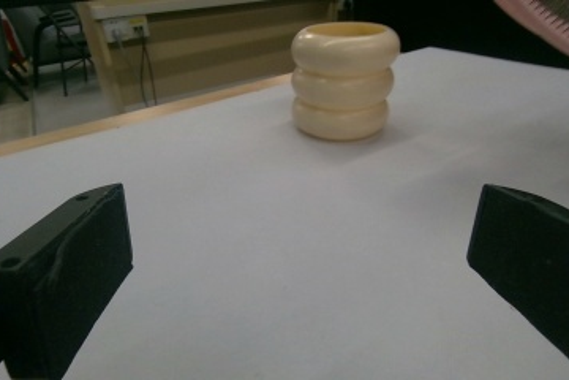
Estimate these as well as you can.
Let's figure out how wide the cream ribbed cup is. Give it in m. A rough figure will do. 0.10
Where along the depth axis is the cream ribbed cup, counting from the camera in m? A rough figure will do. 0.31
